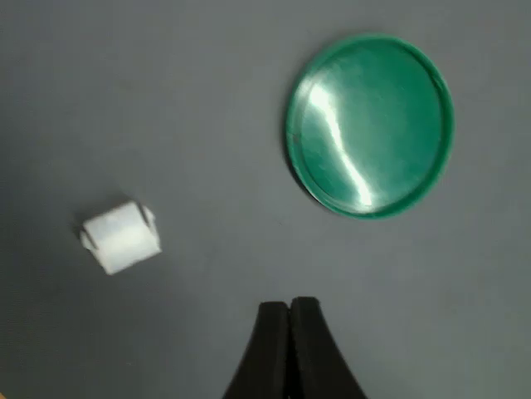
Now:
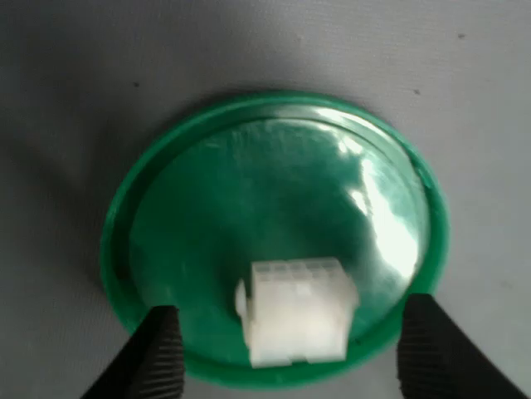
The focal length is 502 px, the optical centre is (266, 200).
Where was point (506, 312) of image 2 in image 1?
[480, 187]
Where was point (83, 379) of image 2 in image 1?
on the gripper
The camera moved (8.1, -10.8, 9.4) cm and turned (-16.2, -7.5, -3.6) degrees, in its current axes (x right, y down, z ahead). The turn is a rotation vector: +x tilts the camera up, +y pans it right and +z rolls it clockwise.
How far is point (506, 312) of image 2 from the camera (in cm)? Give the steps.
Same point in image 1: (480, 187)
Lens distortion: small
Without the rotation = (480, 187) rotated by (16.2, 7.5, 3.6) degrees = (581, 51)
Disparity in y = 51 - 312 = -261 px
Pixels from centre = 51 - 200 = -149 px
Depth = (focal length · move down - pixels from centre · move ahead) / disparity = (502 · (-10.8) - (-149) · 9.4) / (-261) = (-5421.6 - (-1400.6)) / (-261) = -4021 / (-261) = 15.4 cm
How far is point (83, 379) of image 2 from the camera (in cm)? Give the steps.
Same point in image 1: it moves with the camera, so can't triangulate
Depth by eye ≈ 8.8 cm
